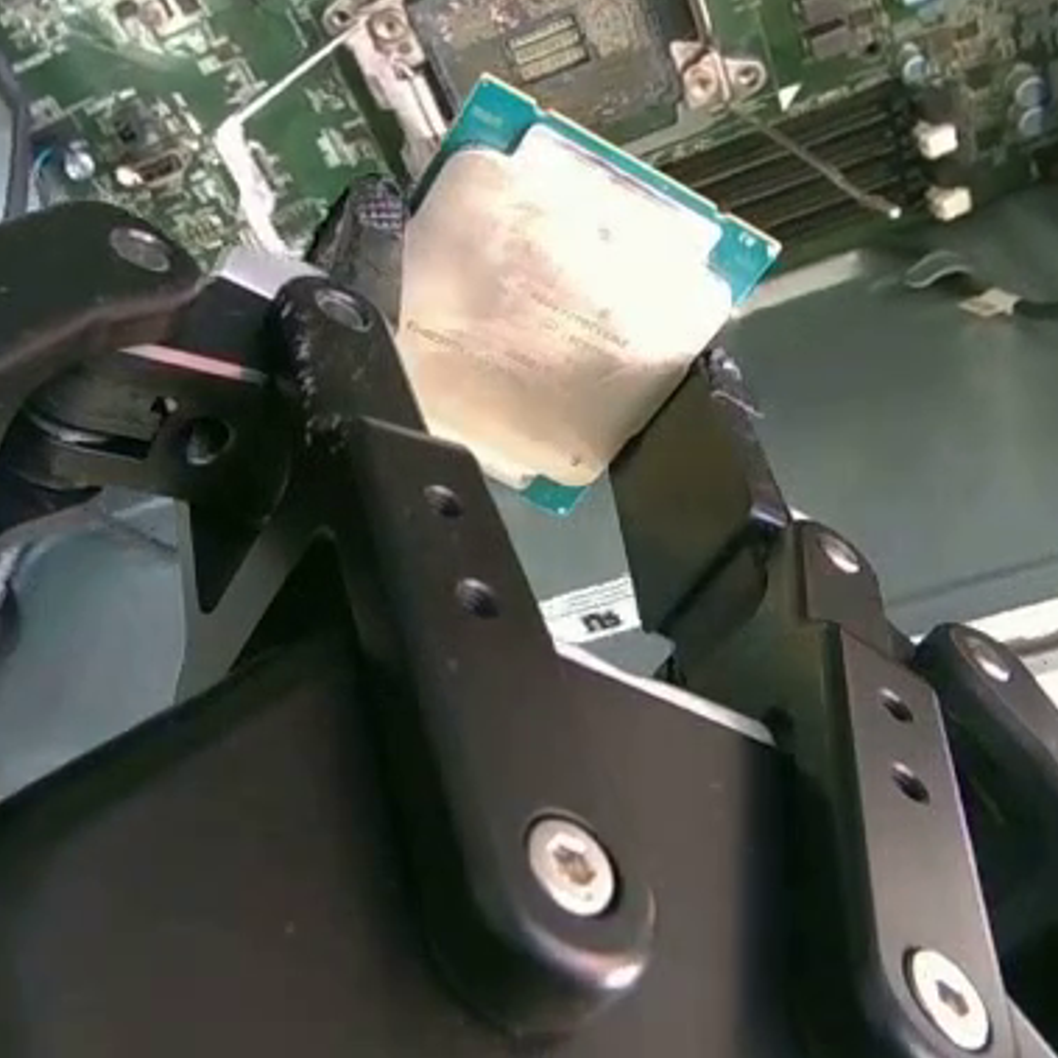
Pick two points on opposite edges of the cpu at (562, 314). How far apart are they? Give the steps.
Real size ≈ 4.2 cm
Endpoints: (408, 222), (676, 383)
Size in the image = √((676 - 408)² + (383 - 222)²) = 313 px
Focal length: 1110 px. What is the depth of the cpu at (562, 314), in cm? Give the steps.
Distance from the camera = focal length × real size / size in the image = 1110 × 4.2 / 313 = 14.9 cm
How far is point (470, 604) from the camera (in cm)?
8.0
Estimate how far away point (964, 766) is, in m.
0.10
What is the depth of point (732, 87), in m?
0.30
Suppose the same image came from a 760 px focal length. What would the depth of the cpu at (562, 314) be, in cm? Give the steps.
Distance from the camera = focal length × real size / size in the image = 760 × 4.2 / 313 = 10.2 cm
